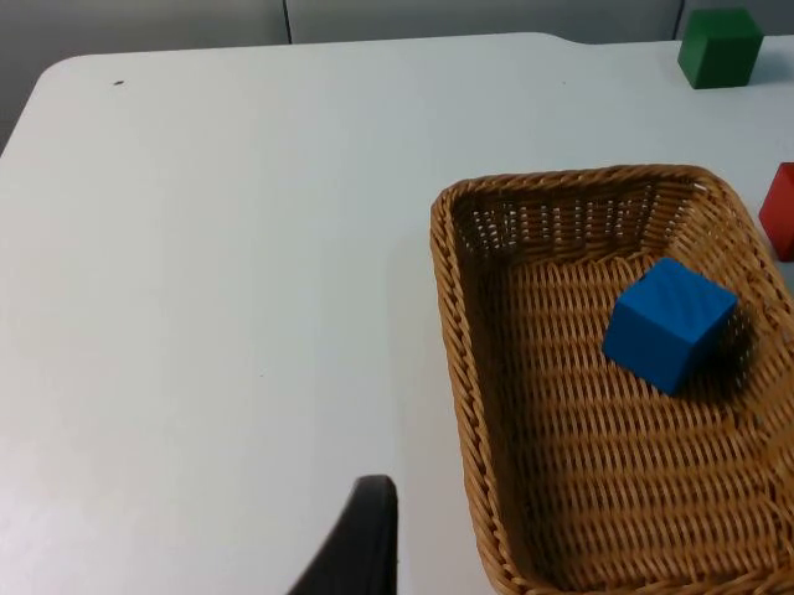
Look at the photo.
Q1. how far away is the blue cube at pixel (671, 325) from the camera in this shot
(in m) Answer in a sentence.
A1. The distance from the camera to the blue cube at pixel (671, 325) is 0.427 meters.

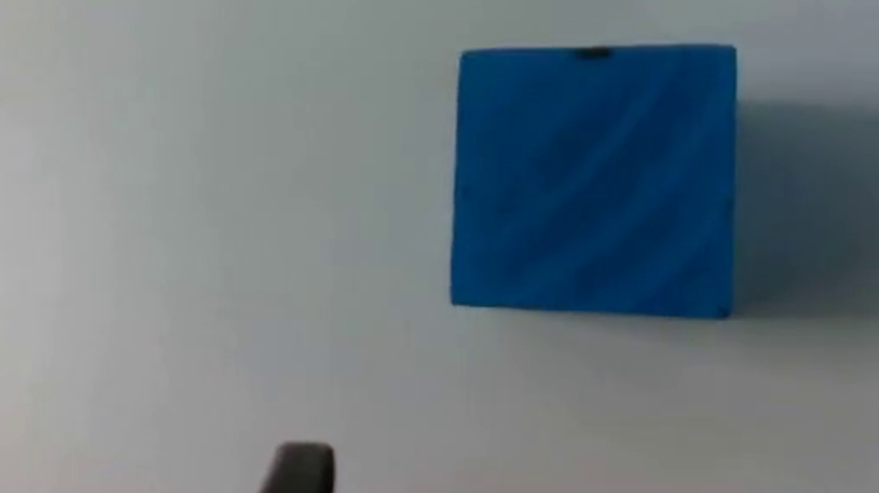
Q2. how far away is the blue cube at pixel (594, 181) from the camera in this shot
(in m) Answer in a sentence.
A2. The distance from the camera to the blue cube at pixel (594, 181) is 0.187 meters.

